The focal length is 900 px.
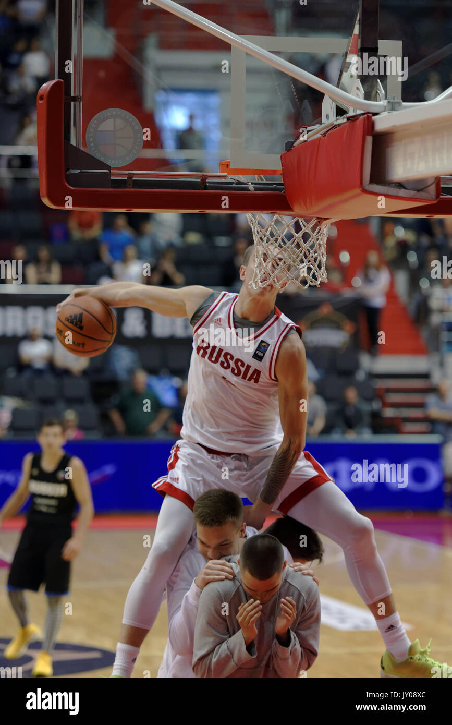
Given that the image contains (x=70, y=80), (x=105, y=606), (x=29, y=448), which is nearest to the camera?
(x=70, y=80)

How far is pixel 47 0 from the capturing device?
244 inches

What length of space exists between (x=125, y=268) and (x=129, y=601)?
7.56 m

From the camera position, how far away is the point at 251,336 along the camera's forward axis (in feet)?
15.5

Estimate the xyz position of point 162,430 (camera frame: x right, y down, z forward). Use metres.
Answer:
(-0.78, 0.84, 11.12)

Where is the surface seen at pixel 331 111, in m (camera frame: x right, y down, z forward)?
(0.48, -1.14, 4.13)

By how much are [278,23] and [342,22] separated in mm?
310

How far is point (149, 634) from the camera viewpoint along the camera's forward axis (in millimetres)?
7176

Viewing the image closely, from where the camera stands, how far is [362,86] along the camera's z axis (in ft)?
13.0

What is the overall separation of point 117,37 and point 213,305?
1437 millimetres

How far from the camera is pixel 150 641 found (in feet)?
22.8

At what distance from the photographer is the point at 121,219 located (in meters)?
12.3

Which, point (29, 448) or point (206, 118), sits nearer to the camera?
point (206, 118)

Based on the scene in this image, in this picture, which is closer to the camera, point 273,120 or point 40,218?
point 273,120

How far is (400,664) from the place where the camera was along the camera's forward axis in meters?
4.76

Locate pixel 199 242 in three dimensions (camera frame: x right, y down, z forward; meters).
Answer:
(-0.35, -1.63, 12.30)

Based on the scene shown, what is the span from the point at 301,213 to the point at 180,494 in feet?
5.13

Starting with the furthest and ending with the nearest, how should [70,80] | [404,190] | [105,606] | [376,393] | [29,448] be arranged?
[376,393] → [29,448] → [105,606] → [70,80] → [404,190]

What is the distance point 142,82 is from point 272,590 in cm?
255

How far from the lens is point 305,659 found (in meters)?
4.19

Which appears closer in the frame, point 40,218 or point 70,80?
point 70,80

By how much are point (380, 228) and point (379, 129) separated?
35.0 ft

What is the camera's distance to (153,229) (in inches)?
485
